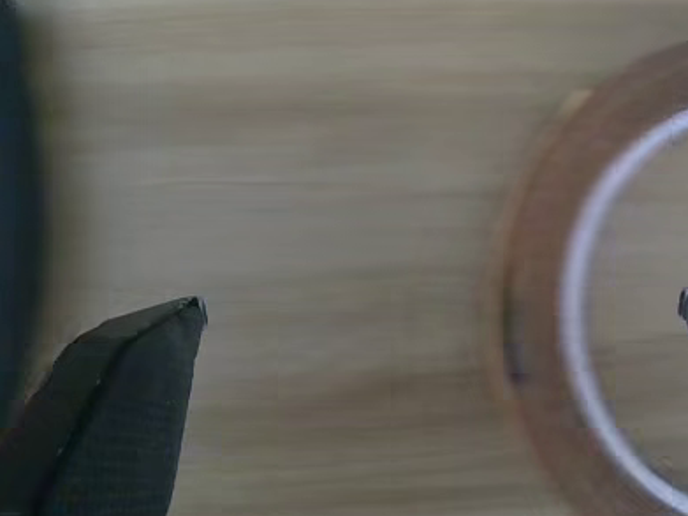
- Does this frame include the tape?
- yes
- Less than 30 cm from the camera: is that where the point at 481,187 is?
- yes
